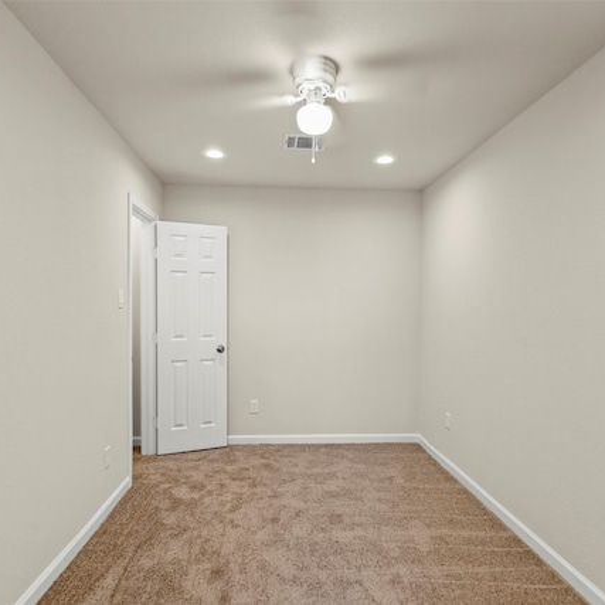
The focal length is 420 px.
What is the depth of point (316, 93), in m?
2.053
